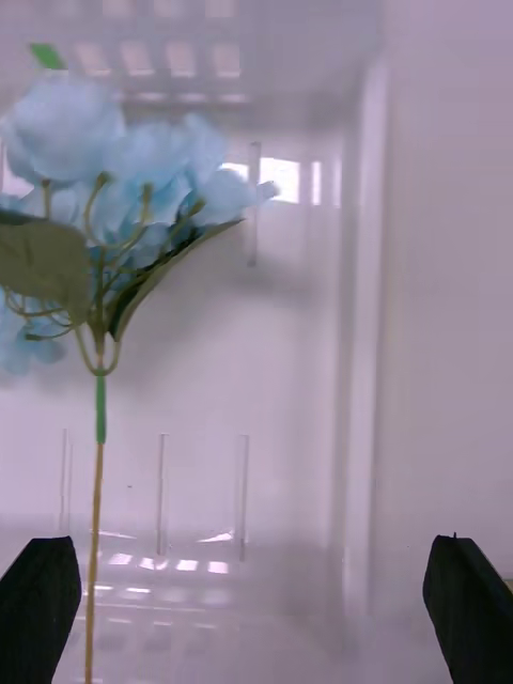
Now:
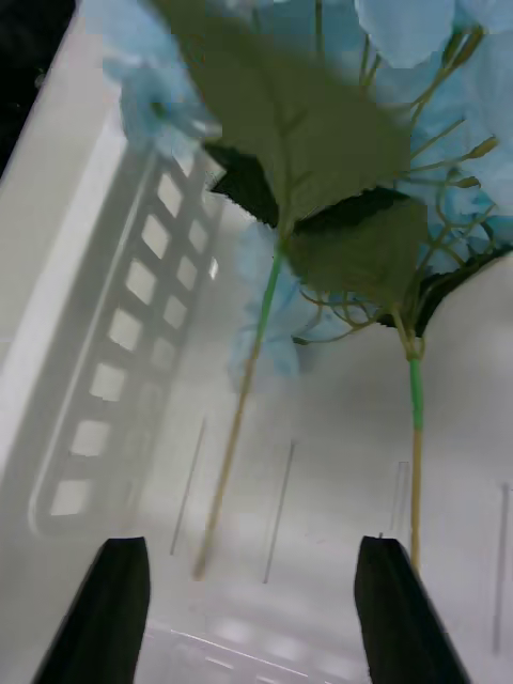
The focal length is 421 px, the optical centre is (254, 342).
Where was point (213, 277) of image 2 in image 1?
out of view
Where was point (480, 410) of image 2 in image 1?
[230, 380]
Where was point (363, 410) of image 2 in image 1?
[132, 395]
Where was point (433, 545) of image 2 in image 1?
[198, 497]
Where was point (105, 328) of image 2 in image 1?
out of view
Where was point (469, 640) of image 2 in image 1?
[229, 557]
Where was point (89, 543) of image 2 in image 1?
out of view
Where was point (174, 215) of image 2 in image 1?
out of view
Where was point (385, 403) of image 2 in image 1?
[150, 386]
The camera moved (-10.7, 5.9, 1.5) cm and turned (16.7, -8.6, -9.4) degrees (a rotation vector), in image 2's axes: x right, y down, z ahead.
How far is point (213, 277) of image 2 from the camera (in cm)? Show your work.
Same point in image 1: out of view, so can't triangulate
Depth by eye ≈ 27.3 cm
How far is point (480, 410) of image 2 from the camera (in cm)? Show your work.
Same point in image 1: (230, 380)
Lens distortion: small
Without the rotation = (230, 380) rotated by (-16.7, 8.6, 9.4) degrees = (277, 511)
Disparity in x = 277 - 480 = -203 px
Pixels from centre = 277 - 254 = 23 px
Depth = (focal length × move right - pixels from centre × move ahead) / disparity = (421 × (-10.7) - 23 × 1.5) / (-203) = (-4504.7 - 34.5) / (-203) = -4539.2 / (-203) = 22.4 cm
